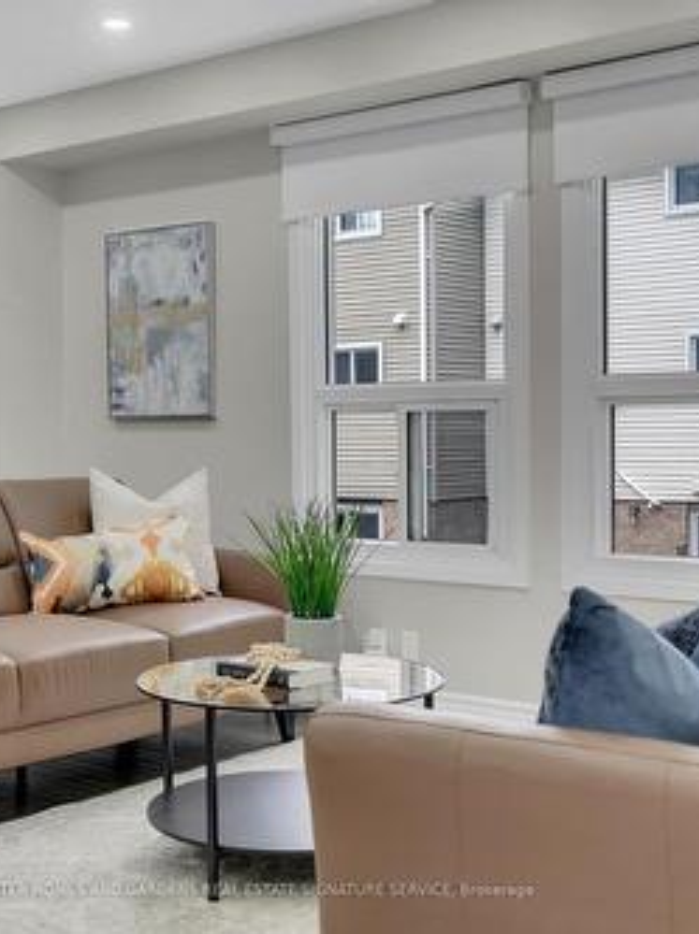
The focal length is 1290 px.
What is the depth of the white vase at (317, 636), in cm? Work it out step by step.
Edges: (285, 638), (343, 638)
Actual span ≈ 16.1 cm
Span in the image = 343 - 285 = 58 px
Distance from the camera = focal length × actual span / span in the image = 1290 × 16.1 / 58 = 358.1 cm
